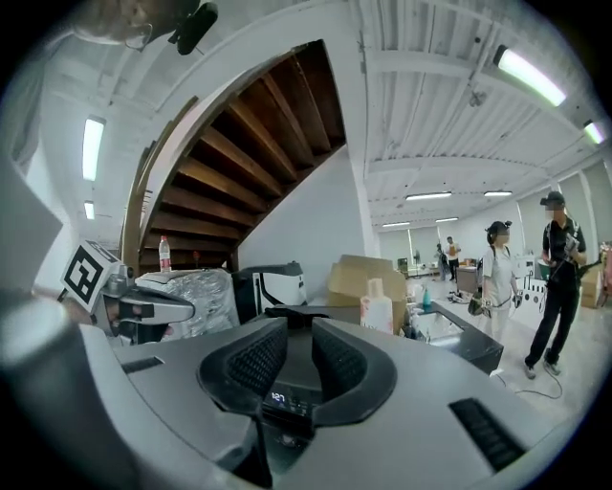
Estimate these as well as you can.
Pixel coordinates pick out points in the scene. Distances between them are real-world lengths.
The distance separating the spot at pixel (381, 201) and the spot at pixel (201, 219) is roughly 4.03 m.
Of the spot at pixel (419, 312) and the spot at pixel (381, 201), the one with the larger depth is the spot at pixel (381, 201).
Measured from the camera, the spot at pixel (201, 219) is 1.33 m away.
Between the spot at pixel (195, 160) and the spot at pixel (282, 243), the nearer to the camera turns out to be the spot at pixel (195, 160).
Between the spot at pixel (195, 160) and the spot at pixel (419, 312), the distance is 2.09 m.
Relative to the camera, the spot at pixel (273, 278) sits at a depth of 1.24 m.
